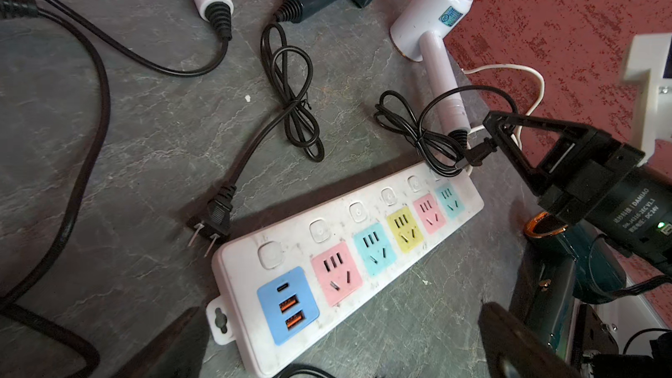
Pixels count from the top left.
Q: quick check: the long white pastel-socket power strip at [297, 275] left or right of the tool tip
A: Left
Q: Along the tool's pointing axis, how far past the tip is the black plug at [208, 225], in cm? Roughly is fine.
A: 9 centimeters
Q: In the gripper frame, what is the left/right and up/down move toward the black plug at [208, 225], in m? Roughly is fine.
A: 0.09 meters to the left / 0.03 meters down
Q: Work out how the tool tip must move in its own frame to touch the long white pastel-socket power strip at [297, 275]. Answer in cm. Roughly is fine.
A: 3 centimeters to the left / 7 centimeters down / 8 centimeters forward
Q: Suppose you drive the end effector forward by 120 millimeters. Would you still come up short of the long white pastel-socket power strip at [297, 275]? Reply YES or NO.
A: NO
